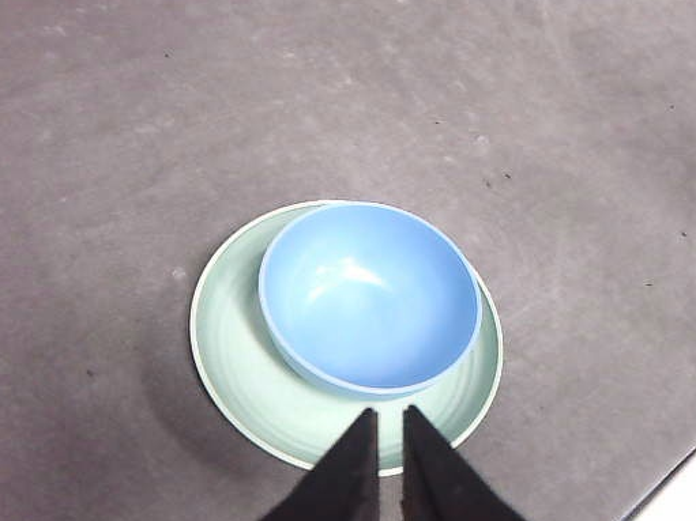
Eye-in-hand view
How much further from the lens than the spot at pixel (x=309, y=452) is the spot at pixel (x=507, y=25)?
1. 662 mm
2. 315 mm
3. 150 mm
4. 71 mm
2
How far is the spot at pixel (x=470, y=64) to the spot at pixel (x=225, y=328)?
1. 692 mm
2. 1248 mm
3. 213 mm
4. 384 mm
4
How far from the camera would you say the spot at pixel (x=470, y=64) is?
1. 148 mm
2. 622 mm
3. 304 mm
2
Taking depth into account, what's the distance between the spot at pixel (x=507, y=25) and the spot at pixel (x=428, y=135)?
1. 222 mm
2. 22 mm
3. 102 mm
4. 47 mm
1
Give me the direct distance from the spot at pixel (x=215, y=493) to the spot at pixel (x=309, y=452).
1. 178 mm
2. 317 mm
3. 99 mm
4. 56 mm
4
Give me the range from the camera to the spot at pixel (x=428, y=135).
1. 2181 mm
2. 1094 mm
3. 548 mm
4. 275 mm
3
